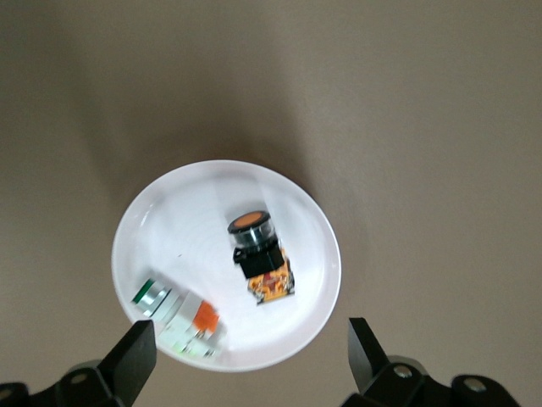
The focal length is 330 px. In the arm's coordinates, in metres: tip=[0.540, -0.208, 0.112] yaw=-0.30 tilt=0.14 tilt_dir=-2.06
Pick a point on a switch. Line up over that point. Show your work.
Switch: at (258, 253)
Where the gripper would land: (260, 255)
Error right in the image ≈ -0.002 m
Error up in the image ≈ 0.002 m
Image right, in the arm's axes = (cos(yaw), sin(yaw)) = (cos(-0.30), sin(-0.30)) = (0.955, -0.296)
Image up, in the arm's axes = (-sin(yaw), cos(yaw)) = (0.296, 0.955)
Move = error right × image right + error up × image up = -0.002 × (0.955, -0.296) + 0.002 × (0.296, 0.955) = (-0.001, 0.003) m
Target = tip + move = (0.540, -0.208) + (-0.001, 0.003) = (0.539, -0.205) m
Distance to move = √((-0.001)² + 0.003²) = 0.003 m
Already lined up (within 0.02 m)? 0.003 < 0.02, so yes
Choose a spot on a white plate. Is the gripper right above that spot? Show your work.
White plate: at (153, 222)
Where the gripper would land: (260, 255)
Error right in the image ≈ -0.088 m
Error up in the image ≈ 0.020 m
Image right, in the arm's axes = (cos(yaw), sin(yaw)) = (cos(-0.30), sin(-0.30)) = (0.955, -0.296)
Image up, in the arm's axes = (-sin(yaw), cos(yaw)) = (0.296, 0.955)
Move = error right × image right + error up × image up = -0.088 × (0.955, -0.296) + 0.020 × (0.296, 0.955) = (-0.078, 0.045) m
Target = tip + move = (0.540, -0.208) + (-0.078, 0.045) = (0.462, -0.163) m
Distance to move = √((-0.078)² + 0.045²) = 0.090 m
Lined up (within 0.02 m)? 0.090 ≥ 0.02, so no
